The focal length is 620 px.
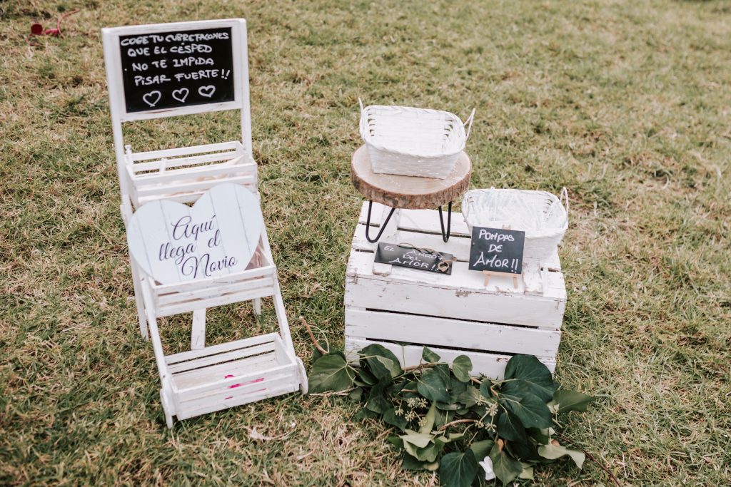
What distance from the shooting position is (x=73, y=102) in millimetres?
4184

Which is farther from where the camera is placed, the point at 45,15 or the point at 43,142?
the point at 45,15

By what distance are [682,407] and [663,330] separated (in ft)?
1.57

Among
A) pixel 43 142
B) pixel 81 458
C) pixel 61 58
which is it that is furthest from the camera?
pixel 61 58

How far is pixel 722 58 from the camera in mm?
5895

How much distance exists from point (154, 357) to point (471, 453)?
137cm

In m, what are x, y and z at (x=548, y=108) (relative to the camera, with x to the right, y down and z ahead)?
(1.41, -1.05, 4.76)

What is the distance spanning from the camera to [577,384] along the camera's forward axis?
273cm

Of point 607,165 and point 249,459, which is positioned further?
point 607,165

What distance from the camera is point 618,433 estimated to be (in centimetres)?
253

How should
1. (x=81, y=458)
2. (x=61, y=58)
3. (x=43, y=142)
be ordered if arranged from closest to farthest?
(x=81, y=458)
(x=43, y=142)
(x=61, y=58)

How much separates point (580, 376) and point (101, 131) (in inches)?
127

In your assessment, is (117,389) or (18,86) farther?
(18,86)

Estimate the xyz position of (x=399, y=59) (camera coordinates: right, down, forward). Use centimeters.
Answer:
(28, -153, 514)

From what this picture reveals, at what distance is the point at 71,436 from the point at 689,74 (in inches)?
221

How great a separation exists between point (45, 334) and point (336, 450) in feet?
4.50

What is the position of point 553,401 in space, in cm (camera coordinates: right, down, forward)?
(76, 64, 248)

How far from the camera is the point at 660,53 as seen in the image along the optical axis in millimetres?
5840

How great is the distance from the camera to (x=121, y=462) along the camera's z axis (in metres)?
2.21

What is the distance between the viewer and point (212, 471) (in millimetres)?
2244

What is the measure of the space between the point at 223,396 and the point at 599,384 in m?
1.64

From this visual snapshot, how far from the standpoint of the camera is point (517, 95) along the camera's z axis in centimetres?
484

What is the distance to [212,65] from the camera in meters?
2.24
